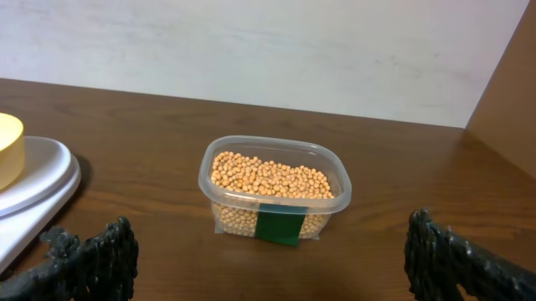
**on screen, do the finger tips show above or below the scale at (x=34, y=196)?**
below

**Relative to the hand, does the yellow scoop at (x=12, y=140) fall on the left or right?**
left

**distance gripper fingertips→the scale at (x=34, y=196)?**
about 0.287 m

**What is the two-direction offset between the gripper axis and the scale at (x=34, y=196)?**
left 0.230 m, down 0.083 m

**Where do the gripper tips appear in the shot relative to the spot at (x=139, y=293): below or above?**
above

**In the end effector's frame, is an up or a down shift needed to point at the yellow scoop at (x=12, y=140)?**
down

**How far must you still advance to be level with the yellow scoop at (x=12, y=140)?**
about 0.164 m

